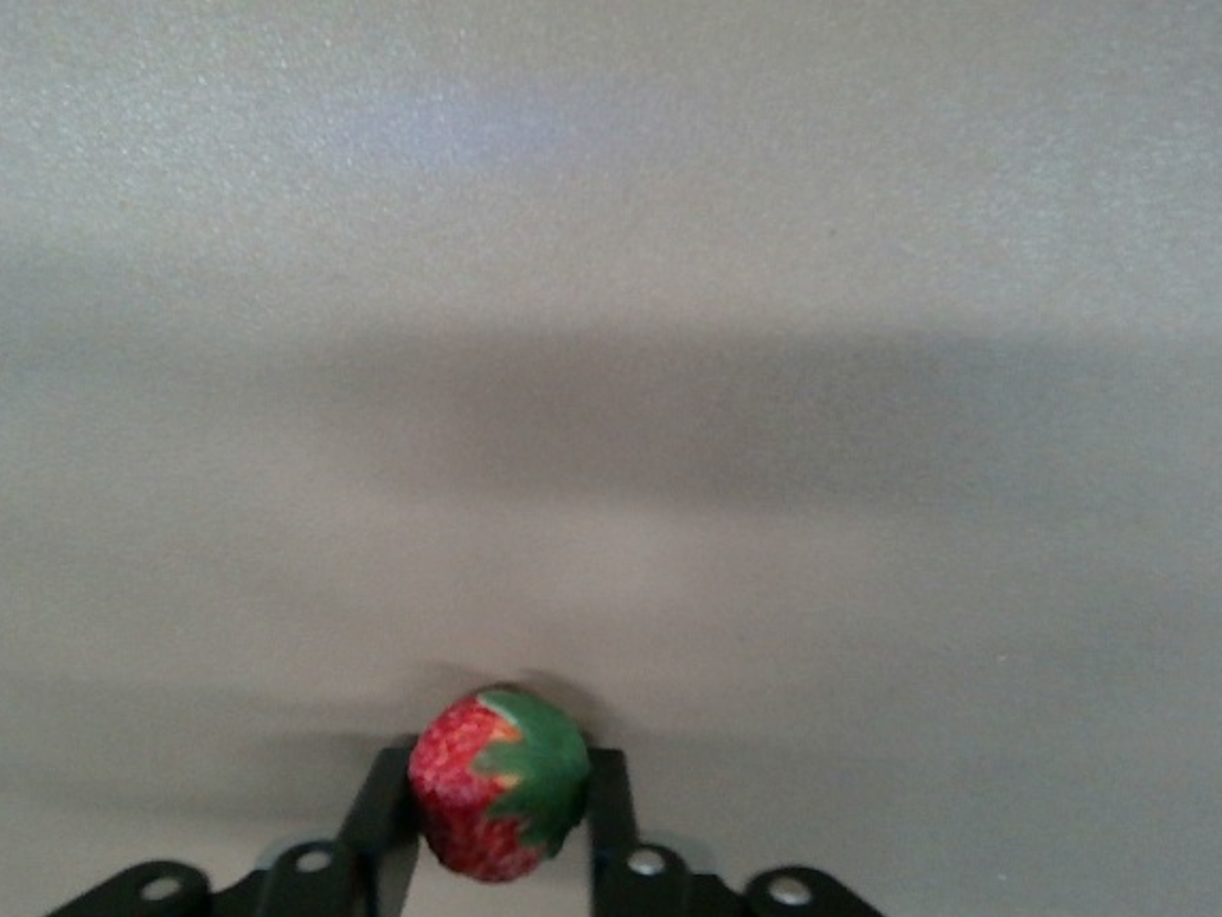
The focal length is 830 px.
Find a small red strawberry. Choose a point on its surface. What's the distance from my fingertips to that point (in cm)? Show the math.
Where the fingertips would meet: pixel (505, 798), depth ≈ 16.4 cm
Small red strawberry: pixel (500, 762), depth ≈ 13.6 cm
Ahead = object depth - fingertip depth = 13.6 - 16.4 = -2.8 cm
Right of the fingertips ≈ 0.1 cm
Down from the fingertips ≈ -1.6 cm
Distance = sqrt(ahead^2 + right^2 + down^2) = sqrt((-2.8)^2 + 0.1^2 + (-1.6)^2) = 3.2 cm
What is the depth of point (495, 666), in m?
0.155
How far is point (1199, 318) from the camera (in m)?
0.137
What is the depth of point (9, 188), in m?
0.132
